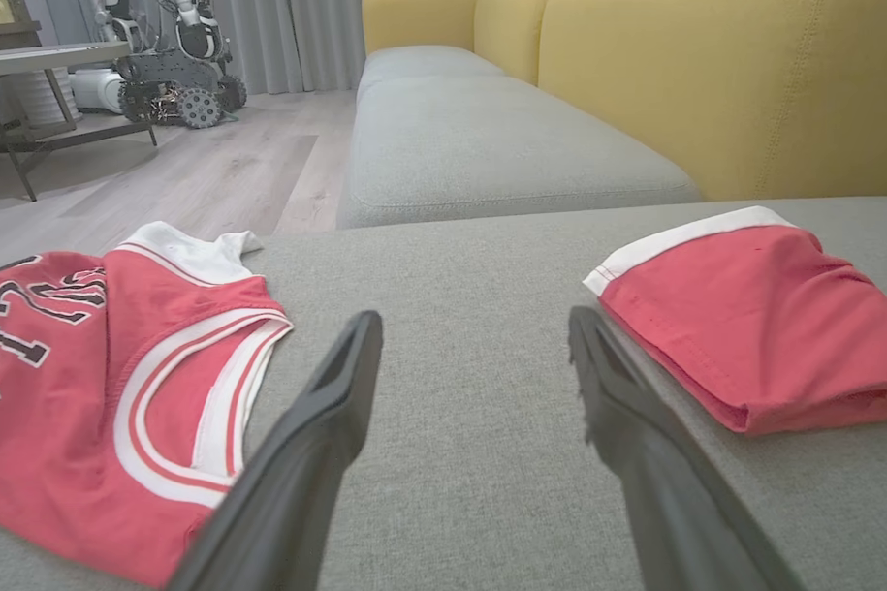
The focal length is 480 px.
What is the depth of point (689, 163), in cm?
81.1
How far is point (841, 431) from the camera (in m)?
0.248
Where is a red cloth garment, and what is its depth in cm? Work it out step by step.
Location: (771, 327)
Edge pixels: (663, 232), (873, 421)
Size in pixels = √((873 − 663)² + (421 − 232)²) = 283 px
Physical size ≈ 15.9 cm
Depth = focal length × physical size / size in pixels = 480 × 15.9 / 283 = 27.0 cm
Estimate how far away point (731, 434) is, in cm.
24.7
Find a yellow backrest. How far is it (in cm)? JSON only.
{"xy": [763, 51], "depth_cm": 64.3}
